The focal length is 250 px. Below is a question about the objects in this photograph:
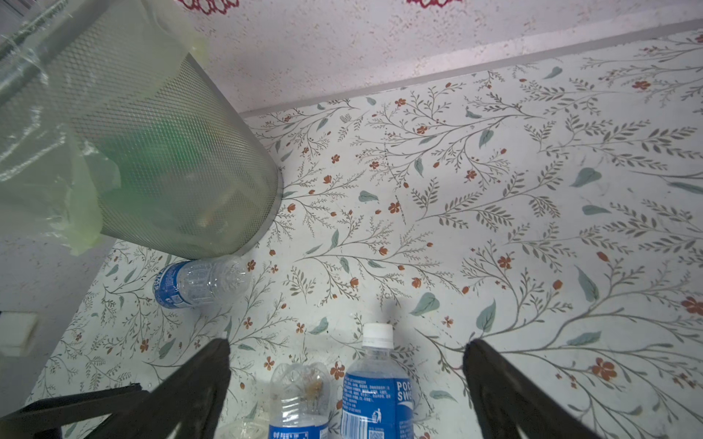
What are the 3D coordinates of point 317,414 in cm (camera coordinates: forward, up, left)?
(23.3, -17.7, 2.9)

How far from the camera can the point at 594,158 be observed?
0.287 m

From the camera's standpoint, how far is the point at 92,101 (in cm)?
19.3

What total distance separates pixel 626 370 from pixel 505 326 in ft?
0.291

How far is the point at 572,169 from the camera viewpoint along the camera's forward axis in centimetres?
29.0

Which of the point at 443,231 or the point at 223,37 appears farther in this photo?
the point at 223,37

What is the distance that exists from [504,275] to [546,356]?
75mm

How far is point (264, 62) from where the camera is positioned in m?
0.511

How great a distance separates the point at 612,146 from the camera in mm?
286

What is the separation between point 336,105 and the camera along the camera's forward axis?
490mm

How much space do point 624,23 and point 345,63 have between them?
16.97 inches

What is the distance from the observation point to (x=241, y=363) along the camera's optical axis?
12.85 inches

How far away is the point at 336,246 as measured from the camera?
35.3cm

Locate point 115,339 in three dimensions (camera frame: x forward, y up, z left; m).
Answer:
(0.420, -0.199, 0.398)

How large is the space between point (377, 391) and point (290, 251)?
22.2 cm

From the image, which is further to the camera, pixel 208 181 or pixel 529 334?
pixel 208 181

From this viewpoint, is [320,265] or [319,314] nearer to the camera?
[319,314]

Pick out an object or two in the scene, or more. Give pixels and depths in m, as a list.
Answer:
- blue-labelled bottle (198,282): 0.332 m
